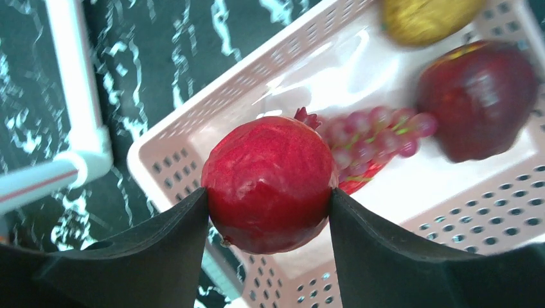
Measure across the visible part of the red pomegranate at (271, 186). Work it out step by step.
True size ≈ 6.5 cm
Edge pixels: (250, 123), (292, 249)
Apparent size = √((292 − 250)² + (249 − 123)²) = 133 px
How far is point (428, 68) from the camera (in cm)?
20.7
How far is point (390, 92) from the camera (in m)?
0.25
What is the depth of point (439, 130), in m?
0.20
